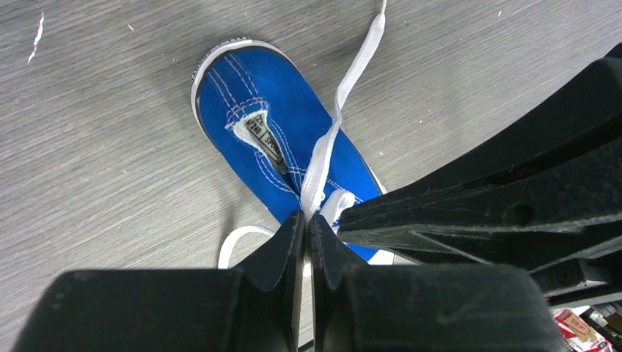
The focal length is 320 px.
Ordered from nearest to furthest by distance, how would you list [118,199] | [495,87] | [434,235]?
[434,235]
[118,199]
[495,87]

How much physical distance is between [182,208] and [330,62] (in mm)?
147

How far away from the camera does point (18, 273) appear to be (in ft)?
0.67

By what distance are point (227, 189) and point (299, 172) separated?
0.07 m

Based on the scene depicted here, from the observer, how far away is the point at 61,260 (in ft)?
0.69

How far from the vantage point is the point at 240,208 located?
0.25m

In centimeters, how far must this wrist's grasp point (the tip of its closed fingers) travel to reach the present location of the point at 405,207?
4.7

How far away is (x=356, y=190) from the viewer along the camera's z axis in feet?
0.76

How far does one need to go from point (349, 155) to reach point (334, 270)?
0.15m

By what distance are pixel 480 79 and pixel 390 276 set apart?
0.30 meters

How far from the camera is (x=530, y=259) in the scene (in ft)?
0.42

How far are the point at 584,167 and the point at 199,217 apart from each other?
0.22 metres

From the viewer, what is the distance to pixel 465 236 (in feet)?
0.46

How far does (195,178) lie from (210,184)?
0.01 metres

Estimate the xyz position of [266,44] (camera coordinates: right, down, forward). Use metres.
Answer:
(-0.025, -0.074, 0.176)

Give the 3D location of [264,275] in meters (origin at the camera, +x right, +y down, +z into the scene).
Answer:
(-0.011, 0.023, 0.073)

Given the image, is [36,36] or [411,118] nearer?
[36,36]

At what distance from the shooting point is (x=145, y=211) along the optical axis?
0.22 m

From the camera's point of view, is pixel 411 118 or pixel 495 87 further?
pixel 495 87

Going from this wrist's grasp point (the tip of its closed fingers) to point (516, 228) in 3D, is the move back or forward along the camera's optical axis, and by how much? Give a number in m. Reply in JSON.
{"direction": "back", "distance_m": 0.040}

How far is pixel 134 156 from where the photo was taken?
0.20 m

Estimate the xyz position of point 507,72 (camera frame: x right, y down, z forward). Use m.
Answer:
(0.182, -0.097, 0.292)

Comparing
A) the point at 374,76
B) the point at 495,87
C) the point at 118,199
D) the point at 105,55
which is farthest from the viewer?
the point at 495,87

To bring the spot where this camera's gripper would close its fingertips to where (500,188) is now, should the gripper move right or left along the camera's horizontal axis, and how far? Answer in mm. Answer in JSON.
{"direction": "right", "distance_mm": 74}

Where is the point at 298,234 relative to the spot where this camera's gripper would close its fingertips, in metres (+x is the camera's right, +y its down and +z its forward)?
(-0.001, 0.003, -0.034)

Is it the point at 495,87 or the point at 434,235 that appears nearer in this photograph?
the point at 434,235

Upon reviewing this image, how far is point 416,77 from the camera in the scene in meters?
0.25
